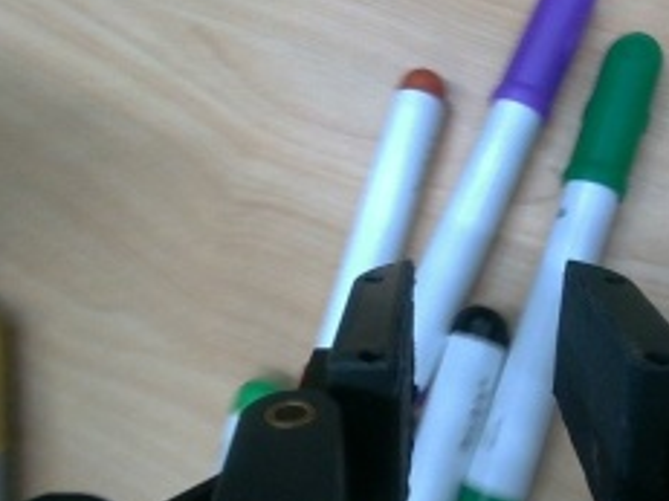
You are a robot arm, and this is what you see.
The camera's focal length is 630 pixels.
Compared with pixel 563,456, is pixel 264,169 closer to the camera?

nope

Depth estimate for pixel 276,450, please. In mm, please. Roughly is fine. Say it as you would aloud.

sixty-six millimetres

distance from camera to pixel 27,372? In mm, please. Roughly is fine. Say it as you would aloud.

two hundred twelve millimetres

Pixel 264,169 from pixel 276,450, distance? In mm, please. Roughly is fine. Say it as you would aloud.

one hundred forty-seven millimetres

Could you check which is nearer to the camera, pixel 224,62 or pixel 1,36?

pixel 224,62

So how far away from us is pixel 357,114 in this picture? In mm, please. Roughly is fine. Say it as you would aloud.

two hundred millimetres

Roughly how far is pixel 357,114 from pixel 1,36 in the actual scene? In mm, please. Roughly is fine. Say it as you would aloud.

one hundred forty-nine millimetres

